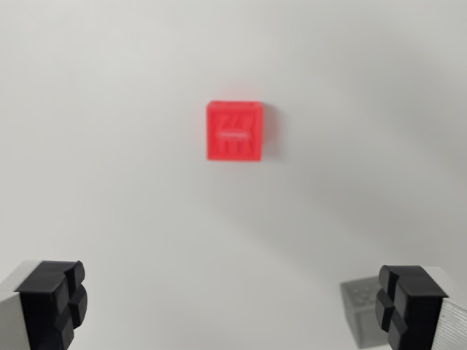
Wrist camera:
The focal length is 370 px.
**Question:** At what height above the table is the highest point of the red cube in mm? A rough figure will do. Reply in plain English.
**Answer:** Its top is 54 mm up.

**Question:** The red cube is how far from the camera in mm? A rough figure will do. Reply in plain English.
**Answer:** That's 353 mm.

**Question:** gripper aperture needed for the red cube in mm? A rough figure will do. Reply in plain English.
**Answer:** Roughly 52 mm.

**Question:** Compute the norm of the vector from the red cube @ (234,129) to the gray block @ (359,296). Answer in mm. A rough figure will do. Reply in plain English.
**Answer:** Roughly 245 mm in a straight line.

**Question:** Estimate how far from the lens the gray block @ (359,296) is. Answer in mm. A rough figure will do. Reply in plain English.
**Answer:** It's roughly 430 mm from the lens.

